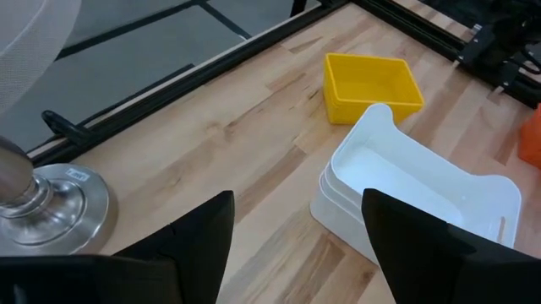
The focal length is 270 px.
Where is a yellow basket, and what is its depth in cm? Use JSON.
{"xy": [367, 80], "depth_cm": 54.6}
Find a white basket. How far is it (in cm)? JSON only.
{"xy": [382, 161], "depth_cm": 42.7}
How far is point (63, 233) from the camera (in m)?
0.30
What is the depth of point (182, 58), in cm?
179.9
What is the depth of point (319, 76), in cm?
55.2
